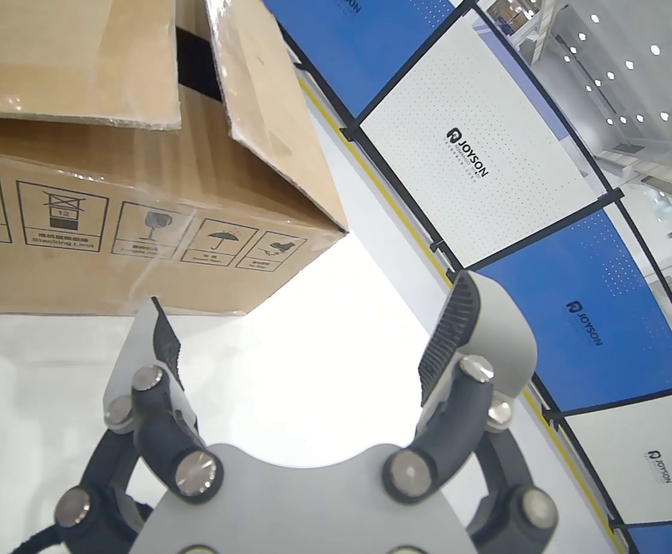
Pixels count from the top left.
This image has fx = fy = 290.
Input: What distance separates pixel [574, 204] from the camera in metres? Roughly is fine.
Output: 1.9
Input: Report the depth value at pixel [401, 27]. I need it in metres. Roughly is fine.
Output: 1.9
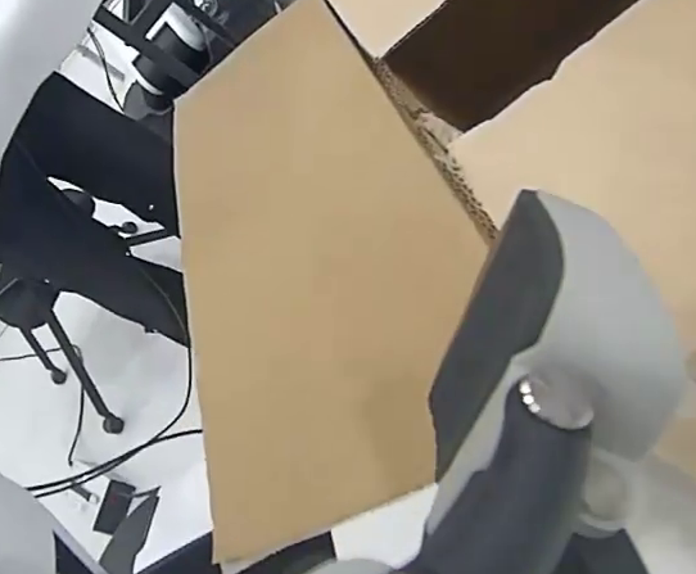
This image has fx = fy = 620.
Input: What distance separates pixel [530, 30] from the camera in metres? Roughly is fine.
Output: 0.4
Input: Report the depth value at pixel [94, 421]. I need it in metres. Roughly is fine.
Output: 1.8
